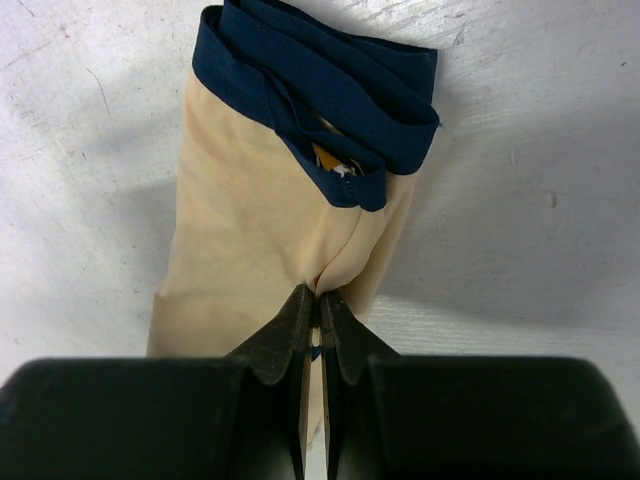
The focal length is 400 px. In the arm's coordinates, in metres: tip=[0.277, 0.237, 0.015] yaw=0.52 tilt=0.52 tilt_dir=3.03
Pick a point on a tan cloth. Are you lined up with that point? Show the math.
Tan cloth: pixel (258, 232)
Where the gripper would land: (322, 271)
Gap right in the picture ≈ -0.024 m
Gap up in the picture ≈ 0.017 m
Picture right, in the arm's axes = (cos(yaw), sin(yaw)) = (cos(0.52), sin(0.52)) = (0.868, 0.497)
Picture up, in the arm's axes = (-sin(yaw), cos(yaw)) = (-0.497, 0.868)
Move = gap right * picture right + gap up * picture up = -0.024 * (0.868, 0.497) + 0.017 * (-0.497, 0.868) = (-0.029, 0.003) m
Goal = tip + move = (0.277, 0.237) + (-0.029, 0.003) = (0.248, 0.240) m
Distance to move = sqrt((-0.029)^2 + 0.003^2) = 0.029 m
Lined up (within 0.02 m)? 0.029 >= 0.02, so no
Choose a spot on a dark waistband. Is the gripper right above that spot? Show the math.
Dark waistband: pixel (283, 69)
Where the gripper would land: (322, 271)
Gap right in the picture ≈ -0.007 m
Gap up in the picture ≈ 0.077 m
Picture right, in the arm's axes = (cos(yaw), sin(yaw)) = (cos(0.52), sin(0.52)) = (0.868, 0.497)
Picture up, in the arm's axes = (-sin(yaw), cos(yaw)) = (-0.497, 0.868)
Move = gap right * picture right + gap up * picture up = -0.007 * (0.868, 0.497) + 0.077 * (-0.497, 0.868) = (-0.044, 0.063) m
Goal = tip + move = (0.277, 0.237) + (-0.044, 0.063) = (0.233, 0.300) m
Distance to move = sqrt((-0.044)^2 + 0.063^2) = 0.077 m
Lined up (within 0.02 m)? 0.077 >= 0.02, so no
